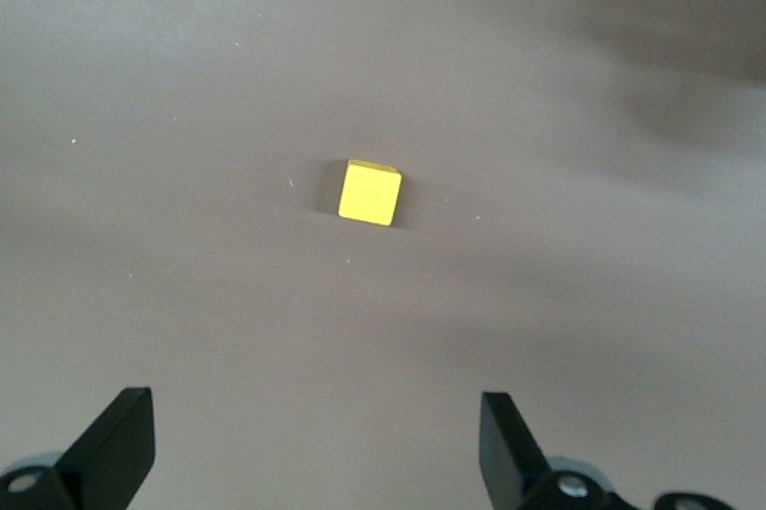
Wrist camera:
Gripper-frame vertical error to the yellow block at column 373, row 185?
up 3.5 cm
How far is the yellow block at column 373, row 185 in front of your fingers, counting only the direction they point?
~35.6 cm
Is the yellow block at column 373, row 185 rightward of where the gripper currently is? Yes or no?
yes
